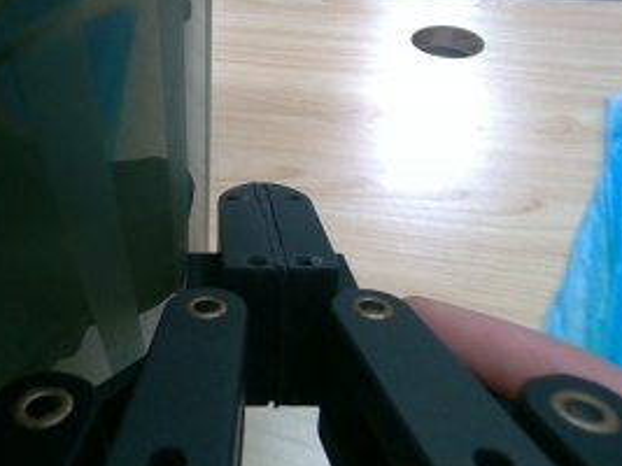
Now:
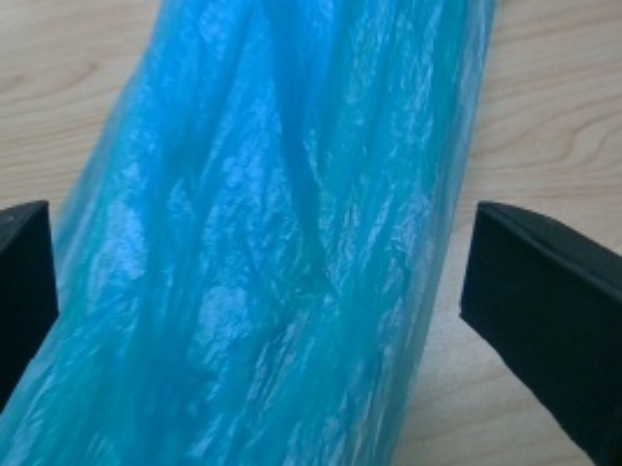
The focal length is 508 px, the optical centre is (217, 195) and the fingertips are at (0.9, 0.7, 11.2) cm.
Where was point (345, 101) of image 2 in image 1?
out of view
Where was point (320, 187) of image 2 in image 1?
out of view
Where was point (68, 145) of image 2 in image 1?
[530, 265]
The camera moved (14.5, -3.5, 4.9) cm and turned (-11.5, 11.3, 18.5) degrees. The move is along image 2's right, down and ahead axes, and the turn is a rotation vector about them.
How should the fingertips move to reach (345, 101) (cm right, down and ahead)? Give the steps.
In image 1: out of view, so can't triangulate
Depth ≈ 17.5 cm
Right of the camera = (x - centre x) · depth / focal length = (345 - 217) · 17.5 / 508 = 4.4 cm
Down from the camera = (y - centre y) · depth / focal length = (101 - 195) · 17.5 / 508 = -3.2 cm
Offset = (right, down, depth) - fingertips = (4.4, -3.2, 17.5) - (0.9, 0.7, 11.2) = (3.5, -3.9, 6.3) cm
Between the fingers? no
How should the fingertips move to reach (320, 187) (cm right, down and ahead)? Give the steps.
In image 1: out of view, so can't triangulate
Depth ≈ 16.2 cm
Right of the camera = (x - centre x) · depth / focal length = (320 - 217) · 16.2 / 508 = 3.3 cm
Down from the camera = (y - centre y) · depth / focal length = (187 - 195) · 16.2 / 508 = -0.3 cm
Offset = (right, down, depth) - fingertips = (3.3, -0.3, 16.2) - (0.9, 0.7, 11.2) = (2.4, -1.0, 5.0) cm
Between the fingers? no
